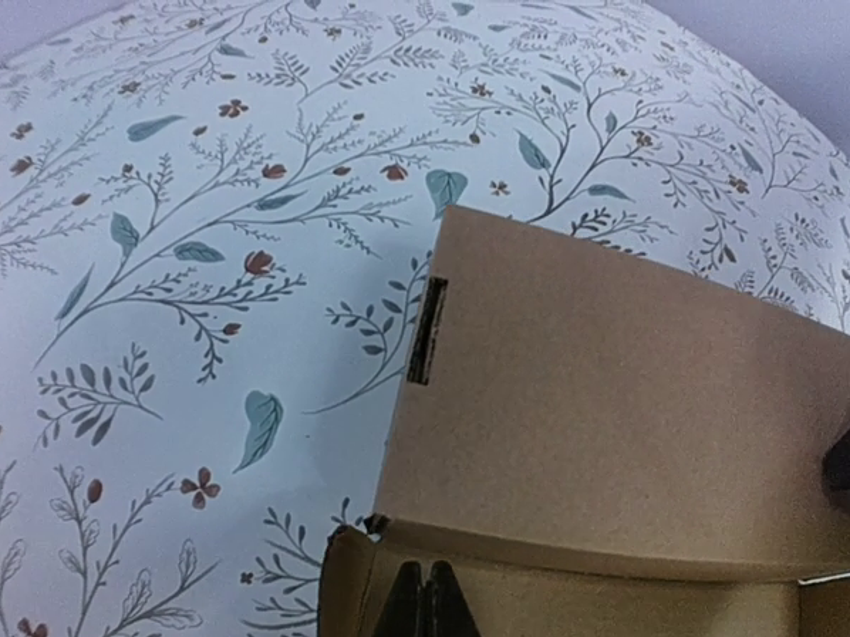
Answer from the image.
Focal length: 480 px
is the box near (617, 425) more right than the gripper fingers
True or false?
True
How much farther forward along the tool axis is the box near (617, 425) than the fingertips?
2.8 cm
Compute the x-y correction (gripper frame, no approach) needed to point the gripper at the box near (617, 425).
Right by 4.6 cm, then up by 2.1 cm
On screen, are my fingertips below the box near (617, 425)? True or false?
True
